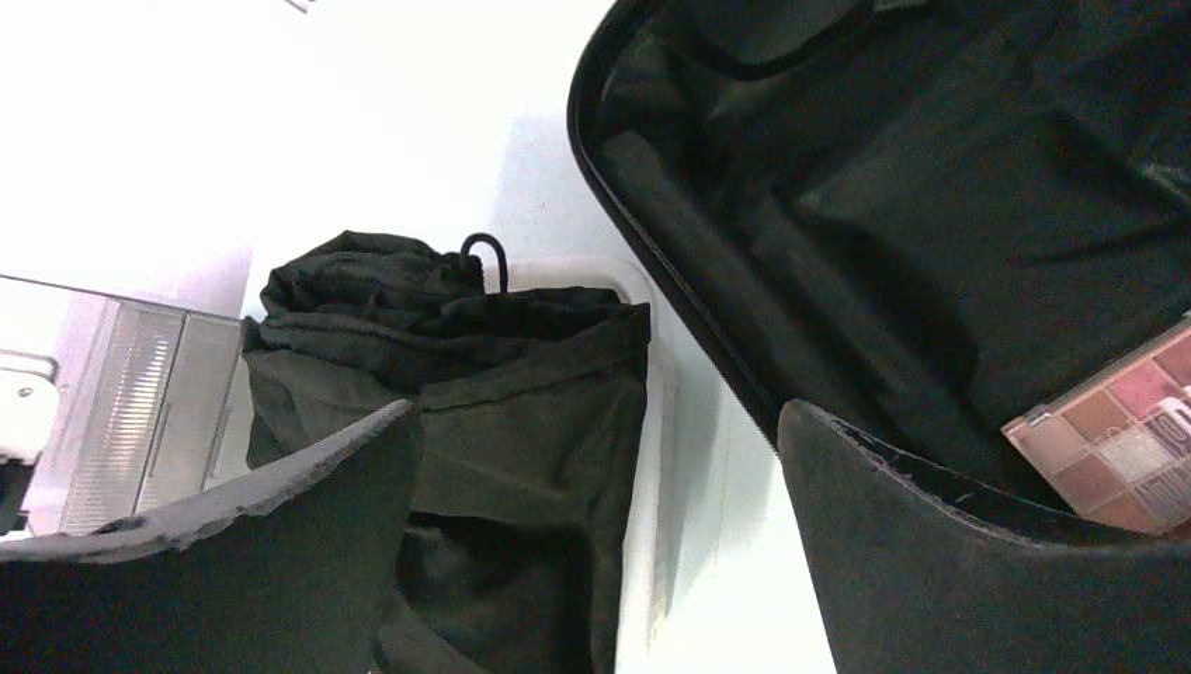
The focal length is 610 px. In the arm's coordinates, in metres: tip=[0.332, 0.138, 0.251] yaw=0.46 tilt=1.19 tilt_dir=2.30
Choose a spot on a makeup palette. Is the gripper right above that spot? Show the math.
Makeup palette: pixel (1124, 443)
Where the gripper would land: (825, 443)
Gap right in the image ≈ 0.121 m
Gap up in the image ≈ -0.004 m
Image right, in the arm's axes = (cos(yaw), sin(yaw)) = (cos(0.46), sin(0.46)) = (0.896, 0.444)
Image up, in the arm's axes = (-sin(yaw), cos(yaw)) = (-0.444, 0.896)
Move = gap right × image right + gap up × image up = 0.121 × (0.896, 0.444) + (-0.004) × (-0.444, 0.896) = (0.110, 0.050) m
Goal = tip + move = (0.332, 0.138) + (0.110, 0.050) = (0.442, 0.188) m
Distance to move = √(0.110² + 0.050²) = 0.121 m
Lined up (within 0.02 m)? 0.121 ≥ 0.02, so no
